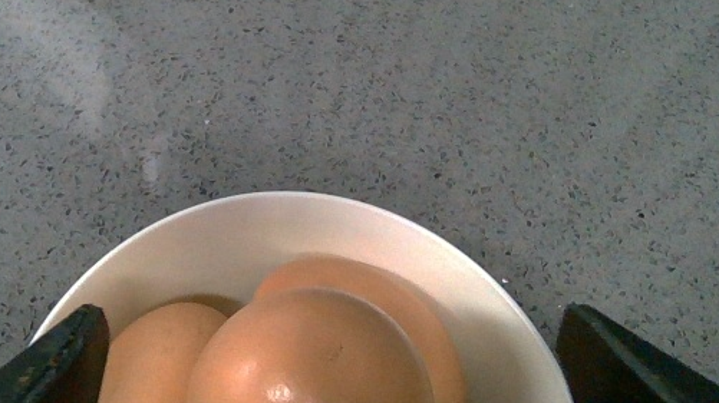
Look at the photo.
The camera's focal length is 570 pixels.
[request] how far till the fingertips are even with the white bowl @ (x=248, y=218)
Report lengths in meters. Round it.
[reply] Something like 0.05 m.
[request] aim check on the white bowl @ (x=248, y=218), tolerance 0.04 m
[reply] yes
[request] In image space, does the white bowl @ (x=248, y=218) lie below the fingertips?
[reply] No.
